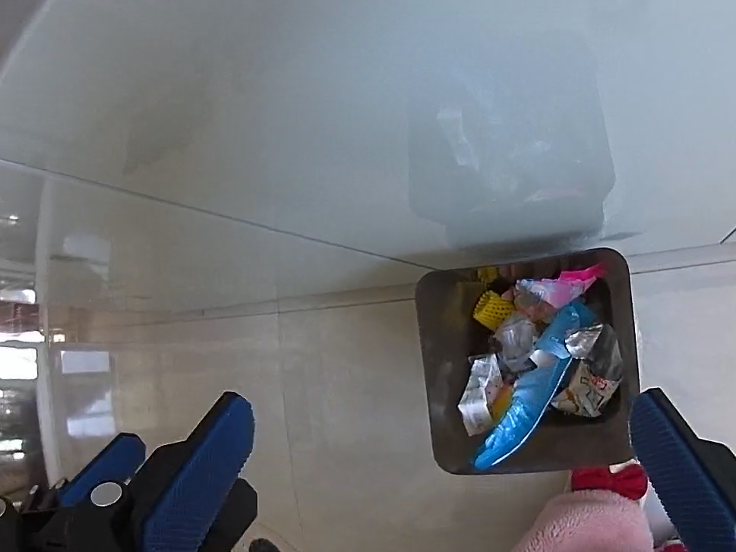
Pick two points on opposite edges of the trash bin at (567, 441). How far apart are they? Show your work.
True span ≈ 20.2 cm
Edge pixels: (424, 378), (636, 352)
Span in pixels = √((636 - 424)² + (378 - 352)²) = 214 px
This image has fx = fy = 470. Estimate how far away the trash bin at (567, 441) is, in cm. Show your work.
Distance from the camera = focal length · true span / span in pixels = 470 · 20.2 / 214 = 44.4 cm
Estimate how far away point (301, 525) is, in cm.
87.3
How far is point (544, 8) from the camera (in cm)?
11.1
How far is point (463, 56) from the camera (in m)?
0.133
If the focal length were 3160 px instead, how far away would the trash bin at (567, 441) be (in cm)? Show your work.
Distance from the camera = focal length · true span / span in pixels = 3160 · 20.2 / 214 = 298.3 cm
